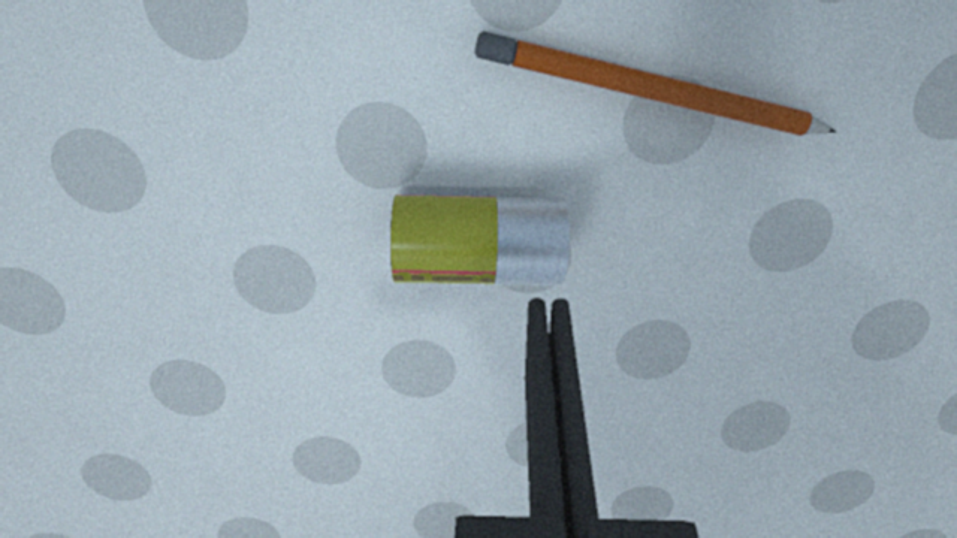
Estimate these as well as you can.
> In order to align with the pen @ (646,84), should the arm translate left or right?
right
> In order to align with the spot at pixel (434,477), should the arm translate left or right?
left
> In order to align with the battery @ (479,239), should the arm translate left or right?
left
> In order to align with the spot at pixel (639,162), should the arm translate left or right?
right
> In order to align with the spot at pixel (583,36), should the arm translate left or right?
right
